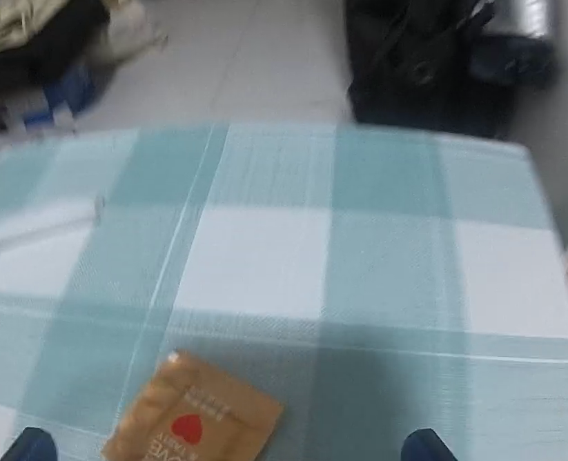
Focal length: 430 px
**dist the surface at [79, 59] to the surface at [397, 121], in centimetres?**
104.6

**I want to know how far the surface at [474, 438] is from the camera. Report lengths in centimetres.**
14.8

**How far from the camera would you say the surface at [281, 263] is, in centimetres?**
21.5

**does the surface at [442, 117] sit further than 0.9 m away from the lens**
no

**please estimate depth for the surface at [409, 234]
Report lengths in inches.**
8.7

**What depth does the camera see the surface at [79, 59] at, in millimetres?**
1075

